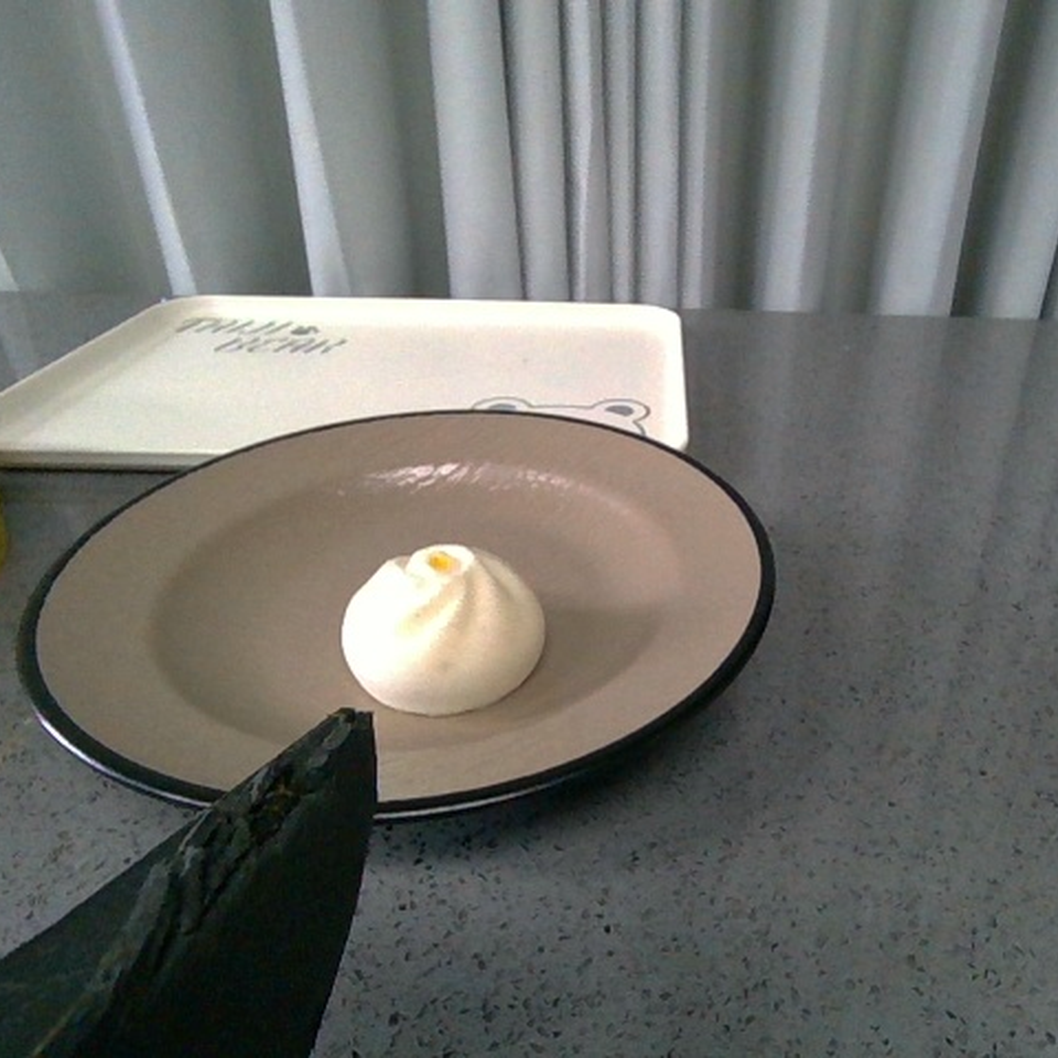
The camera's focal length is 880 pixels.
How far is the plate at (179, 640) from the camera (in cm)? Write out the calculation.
Actual size ≈ 21.1 cm
Opposite edges: (27, 614), (768, 614)
Size in the image = 768 - 27 = 741 px
Distance from the camera = focal length * actual size / size in the image = 880 * 21.1 / 741 = 25.1 cm
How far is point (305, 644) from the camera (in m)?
0.29
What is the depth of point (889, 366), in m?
0.60
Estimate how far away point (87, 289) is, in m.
0.74
